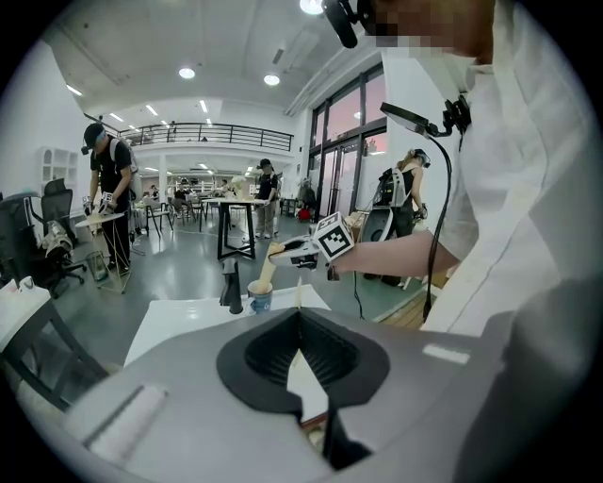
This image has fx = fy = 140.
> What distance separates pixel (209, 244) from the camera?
2.1 meters
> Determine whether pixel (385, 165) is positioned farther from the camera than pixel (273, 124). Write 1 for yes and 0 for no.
0
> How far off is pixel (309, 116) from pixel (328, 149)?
2.1 meters
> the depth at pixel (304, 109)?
4.6 meters
